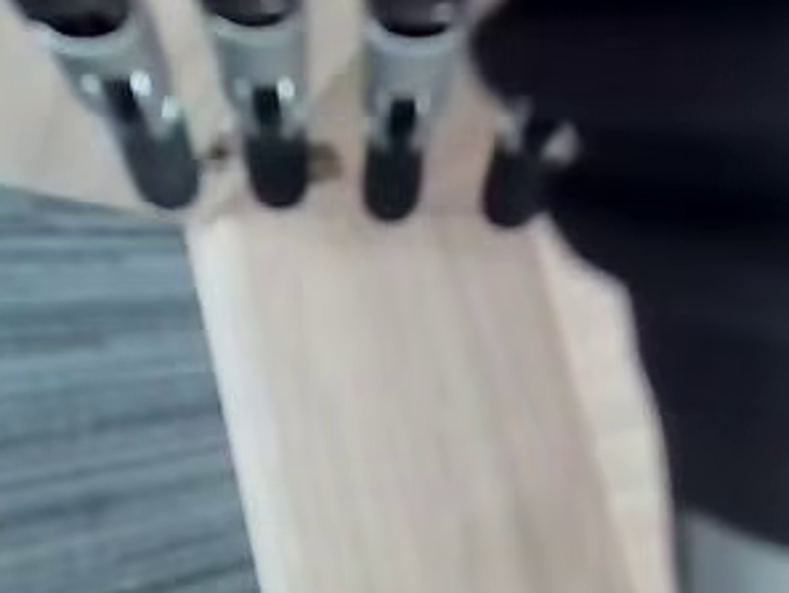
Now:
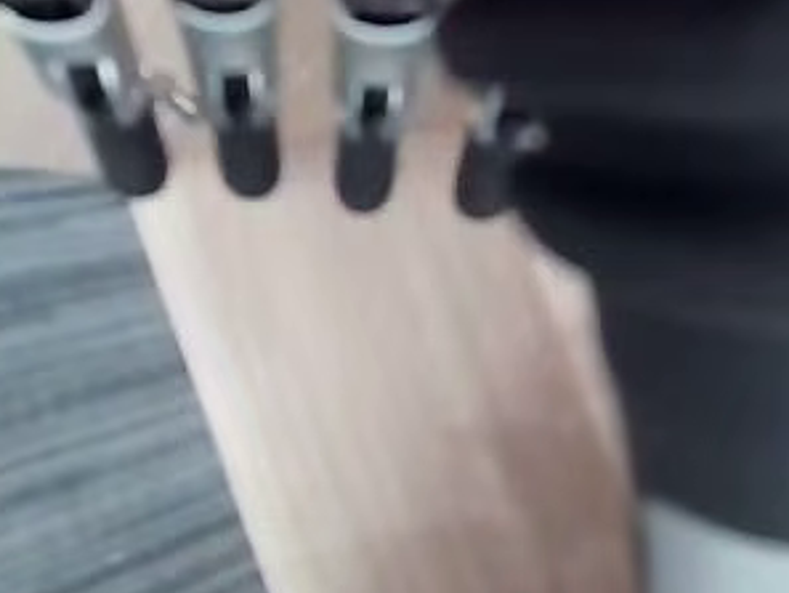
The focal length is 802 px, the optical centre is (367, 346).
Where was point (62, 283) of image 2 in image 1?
[116, 314]
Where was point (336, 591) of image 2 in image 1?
out of view
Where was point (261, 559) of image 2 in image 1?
out of view
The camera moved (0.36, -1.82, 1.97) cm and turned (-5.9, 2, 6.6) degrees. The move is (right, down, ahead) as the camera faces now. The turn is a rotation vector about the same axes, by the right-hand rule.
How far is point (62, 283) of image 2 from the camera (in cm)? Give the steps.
In image 1: (116, 314)
Lens distortion: small
Corrected for the turn = (116, 314) rotated by (5.9, -2, -6.6) degrees = (76, 261)
Shift in y = 261 - 283 = -22 px
Pixels from centre = 261 - 346 = -85 px
Depth = (focal length * move down - pixels from centre * move ahead) / shift = (802 * (-1.82) - (-85) * 1.97) / (-22) = (-1459.64 - (-167.45)) / (-22) = -1292.19 / (-22) = 58.7 cm
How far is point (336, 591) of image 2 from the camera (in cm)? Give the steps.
In image 1: out of view, so can't triangulate
Estimated depth ~ 58.1 cm
